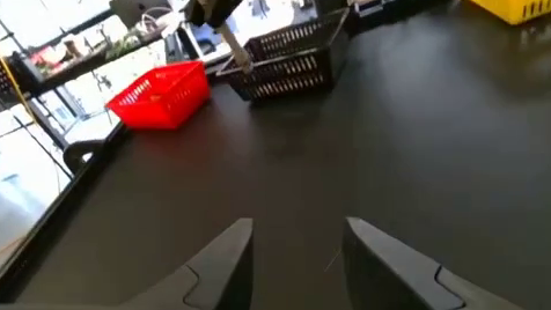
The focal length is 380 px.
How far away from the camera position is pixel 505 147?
0.28 metres

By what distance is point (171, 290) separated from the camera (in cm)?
6.3

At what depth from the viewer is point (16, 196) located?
3.18 metres

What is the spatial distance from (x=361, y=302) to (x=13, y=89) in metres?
2.48

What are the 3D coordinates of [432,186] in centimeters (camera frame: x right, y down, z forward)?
(11.2, 2.3, 27.5)

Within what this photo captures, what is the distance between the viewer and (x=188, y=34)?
2.18 meters

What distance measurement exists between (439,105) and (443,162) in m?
0.08

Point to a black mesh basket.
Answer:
(283, 64)

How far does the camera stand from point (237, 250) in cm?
8.2

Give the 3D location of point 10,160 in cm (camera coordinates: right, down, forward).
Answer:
(-268.2, 5.1, 360.8)

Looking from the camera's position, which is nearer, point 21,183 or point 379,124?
point 379,124

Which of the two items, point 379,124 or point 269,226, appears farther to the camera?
point 379,124

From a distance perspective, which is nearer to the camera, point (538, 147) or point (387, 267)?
point (387, 267)

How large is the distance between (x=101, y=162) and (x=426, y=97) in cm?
45.0

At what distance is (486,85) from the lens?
1.129 feet

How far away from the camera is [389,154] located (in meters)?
0.32

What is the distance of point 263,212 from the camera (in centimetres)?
32.4

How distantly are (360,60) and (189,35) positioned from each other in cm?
190.7
